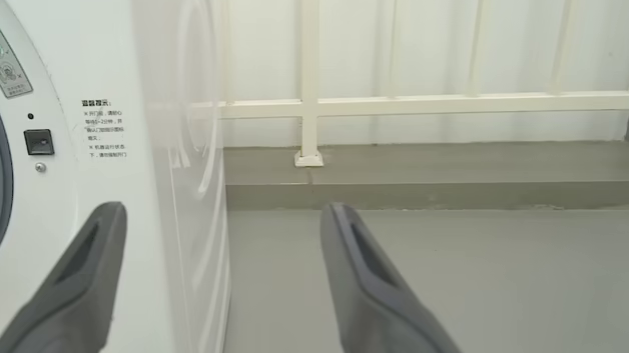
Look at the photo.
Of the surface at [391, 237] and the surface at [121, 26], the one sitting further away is the surface at [391, 237].
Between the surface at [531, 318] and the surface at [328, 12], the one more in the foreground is the surface at [531, 318].
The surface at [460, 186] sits 1.29 m from the camera.
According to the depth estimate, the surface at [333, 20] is 1.35 m from the camera.
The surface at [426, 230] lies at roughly 1.22 m from the camera.
